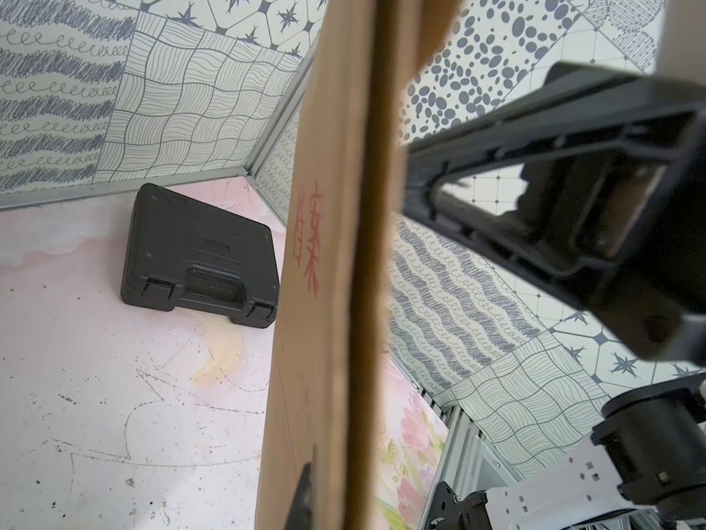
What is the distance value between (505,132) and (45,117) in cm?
56.4

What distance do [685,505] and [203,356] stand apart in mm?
526

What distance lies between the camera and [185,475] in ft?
1.320

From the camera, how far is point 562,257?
0.422 feet

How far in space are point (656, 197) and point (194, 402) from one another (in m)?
0.495

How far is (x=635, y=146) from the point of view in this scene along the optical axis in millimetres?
108

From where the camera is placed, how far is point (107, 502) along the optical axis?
0.342 metres

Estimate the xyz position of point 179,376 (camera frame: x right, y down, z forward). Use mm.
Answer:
(-235, 141, 466)

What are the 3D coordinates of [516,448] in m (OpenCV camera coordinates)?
(0.358, 0.382, 0.826)

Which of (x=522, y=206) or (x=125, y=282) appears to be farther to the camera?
(x=125, y=282)

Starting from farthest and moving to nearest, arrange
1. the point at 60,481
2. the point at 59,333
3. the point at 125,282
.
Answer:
the point at 125,282, the point at 59,333, the point at 60,481

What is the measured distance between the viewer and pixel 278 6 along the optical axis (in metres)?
0.615

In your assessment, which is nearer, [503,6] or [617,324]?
[617,324]

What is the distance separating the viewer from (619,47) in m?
0.582

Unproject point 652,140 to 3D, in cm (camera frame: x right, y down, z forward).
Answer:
(8.1, -3.2, 10.8)

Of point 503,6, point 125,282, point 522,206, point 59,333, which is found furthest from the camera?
point 503,6

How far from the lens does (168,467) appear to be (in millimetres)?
397

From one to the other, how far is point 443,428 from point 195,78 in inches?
30.50

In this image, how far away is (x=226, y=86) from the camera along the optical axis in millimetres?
653

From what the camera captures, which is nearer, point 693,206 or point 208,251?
point 693,206

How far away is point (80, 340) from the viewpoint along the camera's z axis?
412 mm

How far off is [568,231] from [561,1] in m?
0.643

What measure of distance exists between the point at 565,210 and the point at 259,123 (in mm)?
797
